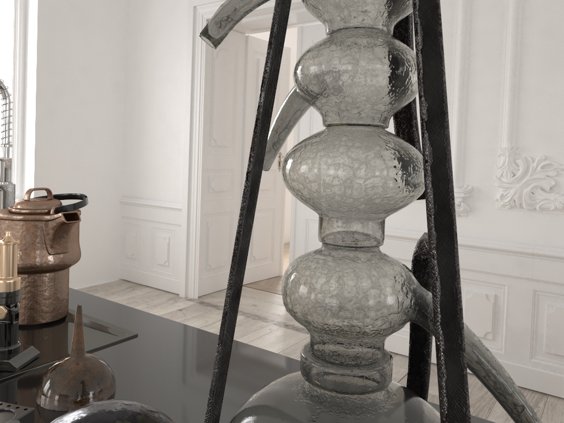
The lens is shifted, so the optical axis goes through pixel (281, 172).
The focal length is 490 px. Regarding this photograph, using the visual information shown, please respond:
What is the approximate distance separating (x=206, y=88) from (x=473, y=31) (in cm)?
225

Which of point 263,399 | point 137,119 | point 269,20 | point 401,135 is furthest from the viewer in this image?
point 137,119

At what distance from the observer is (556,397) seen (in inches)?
105

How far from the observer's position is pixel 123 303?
403 centimetres

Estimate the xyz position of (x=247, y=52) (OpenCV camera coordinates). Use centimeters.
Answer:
(-33, -114, 465)

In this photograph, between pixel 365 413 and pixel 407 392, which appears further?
pixel 407 392

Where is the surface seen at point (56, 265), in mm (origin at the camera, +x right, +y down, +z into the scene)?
(-466, 193, 1006)

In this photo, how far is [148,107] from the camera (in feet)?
15.0

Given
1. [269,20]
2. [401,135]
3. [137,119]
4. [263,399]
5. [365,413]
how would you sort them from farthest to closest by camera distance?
[137,119] > [269,20] > [401,135] > [263,399] > [365,413]

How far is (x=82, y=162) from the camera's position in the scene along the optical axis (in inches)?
174

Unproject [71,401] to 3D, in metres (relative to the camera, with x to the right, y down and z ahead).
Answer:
(-0.29, 0.32, 0.68)

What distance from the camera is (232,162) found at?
4.58m

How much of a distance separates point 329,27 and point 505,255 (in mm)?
2798

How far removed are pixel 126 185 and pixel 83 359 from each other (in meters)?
4.23

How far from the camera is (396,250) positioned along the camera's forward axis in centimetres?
316

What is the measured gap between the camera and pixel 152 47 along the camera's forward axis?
4.54 m

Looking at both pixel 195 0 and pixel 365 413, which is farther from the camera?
pixel 195 0

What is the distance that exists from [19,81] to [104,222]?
4.75 ft

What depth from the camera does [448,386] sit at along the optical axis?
275mm

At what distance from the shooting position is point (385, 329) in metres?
0.32

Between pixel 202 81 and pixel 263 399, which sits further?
pixel 202 81

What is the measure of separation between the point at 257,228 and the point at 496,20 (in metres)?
2.89

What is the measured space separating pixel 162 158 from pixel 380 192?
4.33 m
